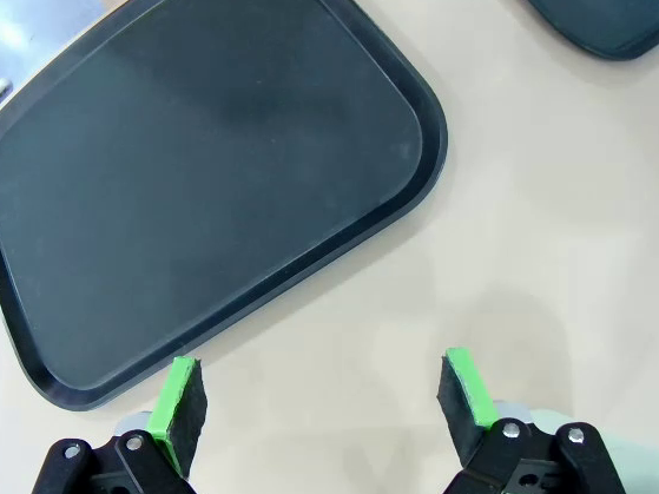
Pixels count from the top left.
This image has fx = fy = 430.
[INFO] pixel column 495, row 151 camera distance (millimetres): 256
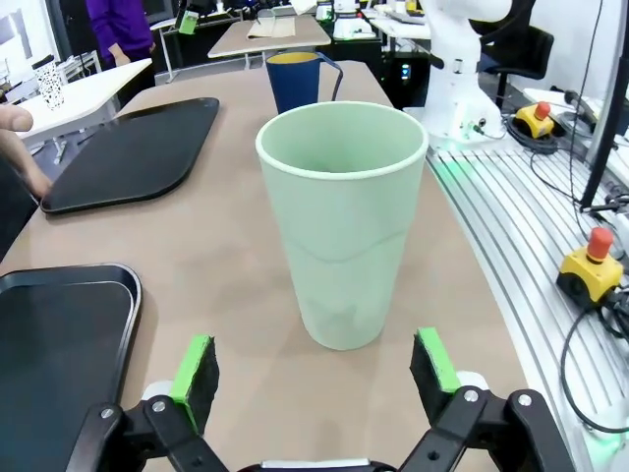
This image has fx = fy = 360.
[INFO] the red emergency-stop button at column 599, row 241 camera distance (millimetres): 372
